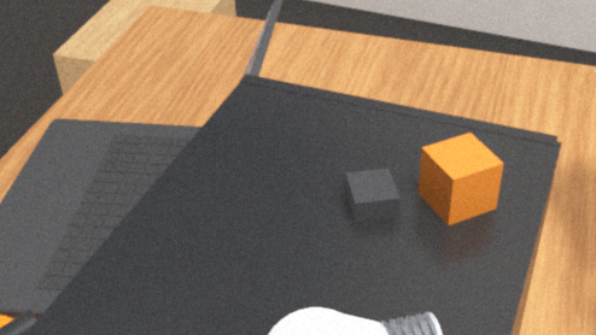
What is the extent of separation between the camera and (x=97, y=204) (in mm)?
930

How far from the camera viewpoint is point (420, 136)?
0.542 metres

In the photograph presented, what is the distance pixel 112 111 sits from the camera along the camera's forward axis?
1098mm

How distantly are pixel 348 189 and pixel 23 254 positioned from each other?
496 mm

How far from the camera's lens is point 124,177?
966 millimetres

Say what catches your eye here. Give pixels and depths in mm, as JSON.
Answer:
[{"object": "cube", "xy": [460, 178], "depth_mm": 453}]

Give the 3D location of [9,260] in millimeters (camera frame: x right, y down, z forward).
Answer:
(-294, 96, 861)

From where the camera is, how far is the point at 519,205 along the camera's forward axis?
48.4 centimetres

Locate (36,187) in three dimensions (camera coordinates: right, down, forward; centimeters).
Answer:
(-29.4, 2.3, 95.6)

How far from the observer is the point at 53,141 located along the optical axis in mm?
1027

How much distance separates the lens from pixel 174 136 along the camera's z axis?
1029 millimetres

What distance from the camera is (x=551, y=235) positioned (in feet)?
2.899
